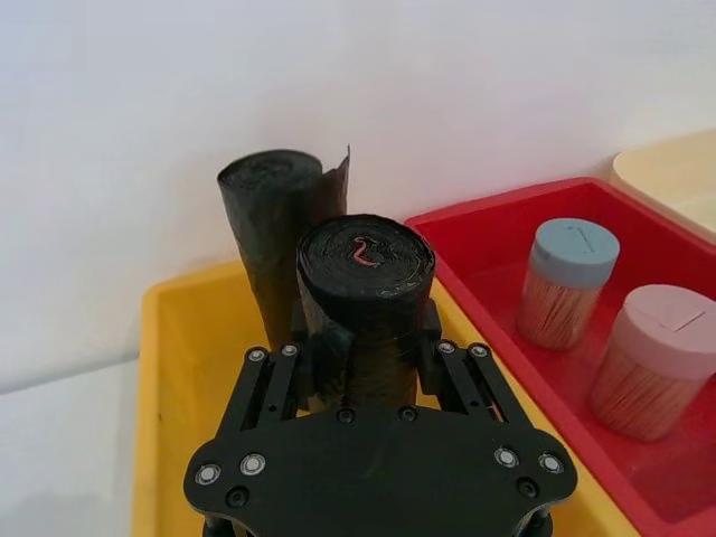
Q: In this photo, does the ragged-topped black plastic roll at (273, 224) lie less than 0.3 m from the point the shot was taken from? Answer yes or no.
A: Yes.
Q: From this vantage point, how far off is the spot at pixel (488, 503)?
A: That's 0.091 m.
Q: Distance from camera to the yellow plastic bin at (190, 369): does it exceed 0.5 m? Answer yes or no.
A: No.
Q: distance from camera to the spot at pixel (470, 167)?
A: Approximately 0.336 m.
